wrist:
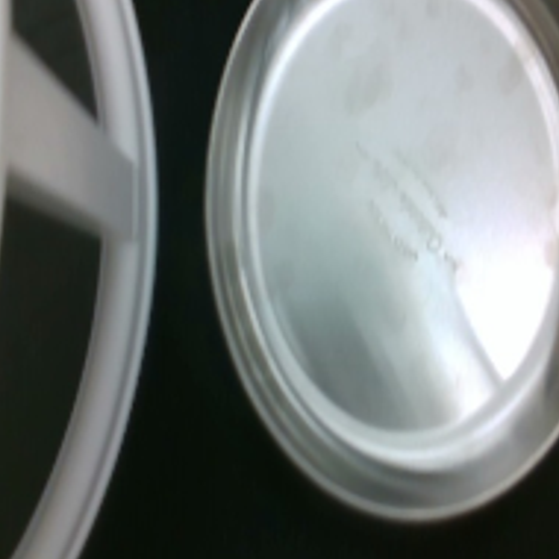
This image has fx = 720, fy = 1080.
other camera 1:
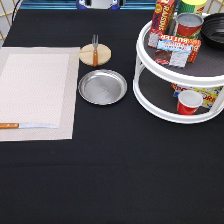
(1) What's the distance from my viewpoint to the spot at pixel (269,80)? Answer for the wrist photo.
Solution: 285 mm
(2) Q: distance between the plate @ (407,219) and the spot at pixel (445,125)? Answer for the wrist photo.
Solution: 29 mm
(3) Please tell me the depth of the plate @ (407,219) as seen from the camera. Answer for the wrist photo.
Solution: 282 mm
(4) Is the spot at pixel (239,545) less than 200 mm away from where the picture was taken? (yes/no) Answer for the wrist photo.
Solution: No
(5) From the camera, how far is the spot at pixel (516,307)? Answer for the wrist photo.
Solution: 279 mm
